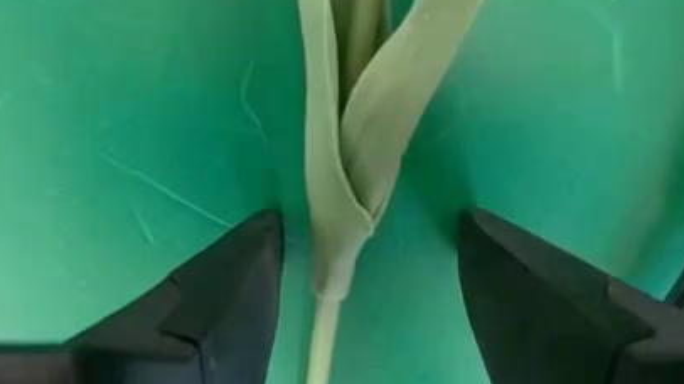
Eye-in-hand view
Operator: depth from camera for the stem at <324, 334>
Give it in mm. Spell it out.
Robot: One hundred fourteen millimetres.
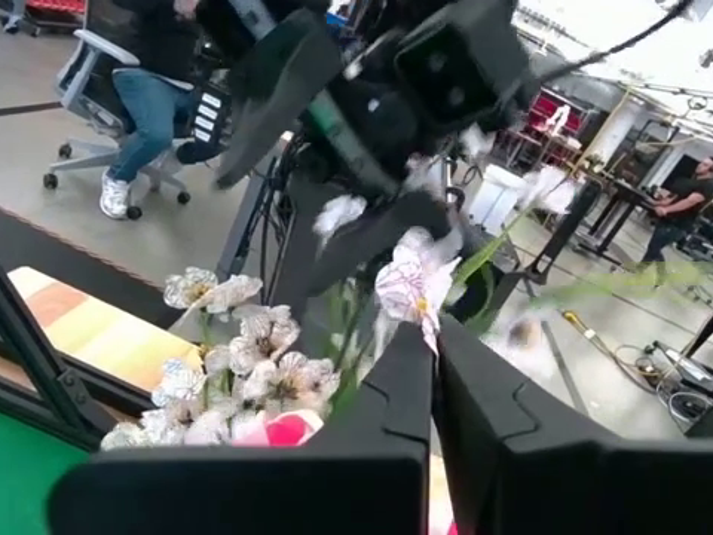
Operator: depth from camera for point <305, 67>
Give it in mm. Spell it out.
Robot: One hundred ninety-four millimetres.
